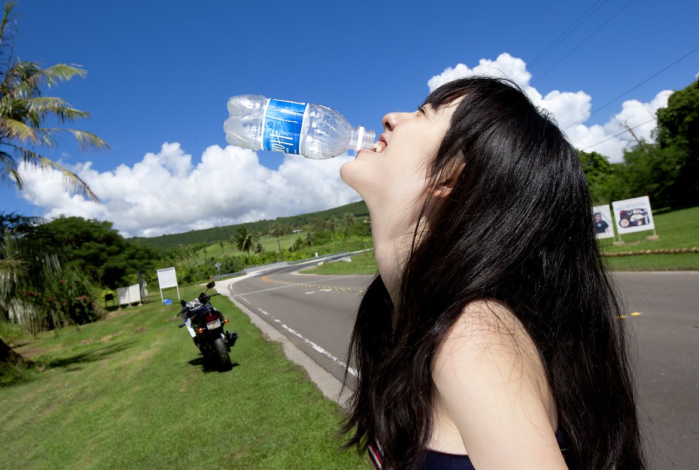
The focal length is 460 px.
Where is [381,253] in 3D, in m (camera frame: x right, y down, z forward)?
(0.09, 0.05, 1.25)

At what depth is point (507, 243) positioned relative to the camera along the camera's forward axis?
1076 millimetres

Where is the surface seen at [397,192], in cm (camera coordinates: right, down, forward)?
(13, -11, 121)

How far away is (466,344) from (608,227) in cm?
2015

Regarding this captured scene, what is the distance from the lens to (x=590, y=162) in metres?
78.8

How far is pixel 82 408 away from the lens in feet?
23.1

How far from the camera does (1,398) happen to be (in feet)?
29.8

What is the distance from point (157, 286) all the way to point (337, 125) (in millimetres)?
51317

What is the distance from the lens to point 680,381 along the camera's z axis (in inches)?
182

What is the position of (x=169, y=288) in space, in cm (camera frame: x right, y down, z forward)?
(-2005, 597, 5072)

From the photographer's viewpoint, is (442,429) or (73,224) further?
(73,224)

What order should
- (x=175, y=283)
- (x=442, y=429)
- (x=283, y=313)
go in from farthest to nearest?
1. (x=175, y=283)
2. (x=283, y=313)
3. (x=442, y=429)

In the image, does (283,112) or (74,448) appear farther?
(74,448)

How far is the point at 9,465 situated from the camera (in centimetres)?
517

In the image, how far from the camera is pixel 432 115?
4.21ft

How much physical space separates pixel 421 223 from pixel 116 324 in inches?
950

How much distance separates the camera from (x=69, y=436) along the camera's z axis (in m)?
5.76

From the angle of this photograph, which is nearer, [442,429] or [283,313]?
[442,429]

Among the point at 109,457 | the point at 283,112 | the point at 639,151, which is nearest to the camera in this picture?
the point at 283,112

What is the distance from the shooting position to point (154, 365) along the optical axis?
9326mm

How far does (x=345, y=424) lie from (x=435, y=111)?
4.11 feet

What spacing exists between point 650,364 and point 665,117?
53341mm

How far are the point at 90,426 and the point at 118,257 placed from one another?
33.0m
